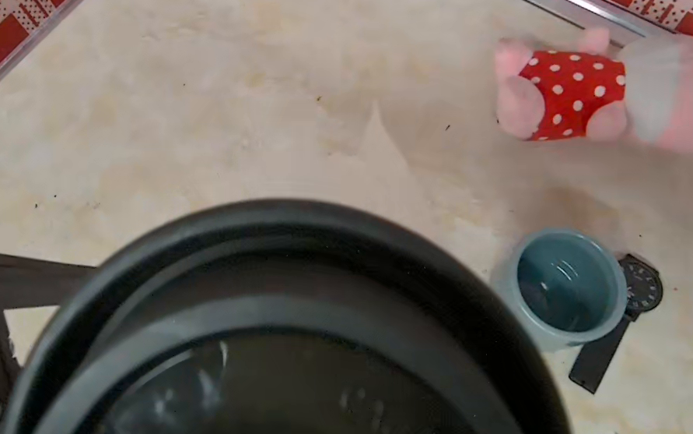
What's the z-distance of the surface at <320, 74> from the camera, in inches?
It's roughly 21.1 inches from the lens.

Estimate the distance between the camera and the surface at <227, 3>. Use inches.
It's about 22.2 inches away.

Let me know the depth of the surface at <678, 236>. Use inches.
Approximately 19.2 inches.

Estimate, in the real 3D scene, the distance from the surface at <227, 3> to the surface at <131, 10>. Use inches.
About 4.5 inches.

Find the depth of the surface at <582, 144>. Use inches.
Roughly 20.2 inches from the viewpoint.

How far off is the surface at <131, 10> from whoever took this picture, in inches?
Maybe 22.1 inches.

